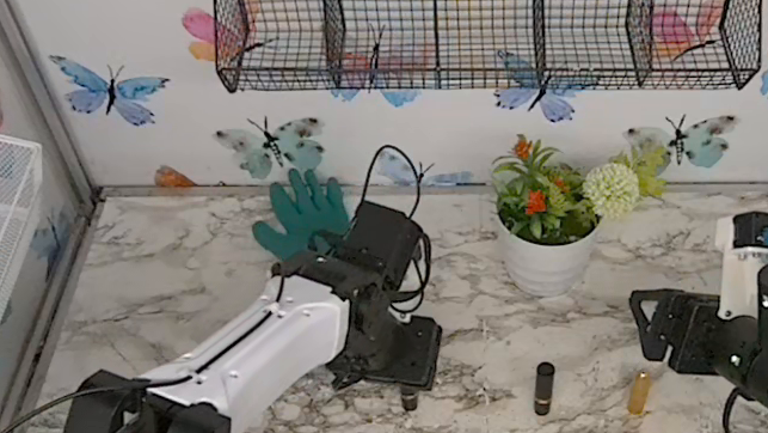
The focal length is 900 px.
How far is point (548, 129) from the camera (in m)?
1.203
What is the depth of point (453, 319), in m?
1.105
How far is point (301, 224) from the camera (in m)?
1.197
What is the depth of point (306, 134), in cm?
120.6
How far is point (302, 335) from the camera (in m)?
0.636
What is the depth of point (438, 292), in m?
1.126
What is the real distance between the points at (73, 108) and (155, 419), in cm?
76.8
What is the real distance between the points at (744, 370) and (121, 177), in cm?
90.5
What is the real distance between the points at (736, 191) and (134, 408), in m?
0.915
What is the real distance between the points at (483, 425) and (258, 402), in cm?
44.1
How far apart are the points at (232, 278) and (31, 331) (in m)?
0.264
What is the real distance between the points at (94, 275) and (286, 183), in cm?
27.3
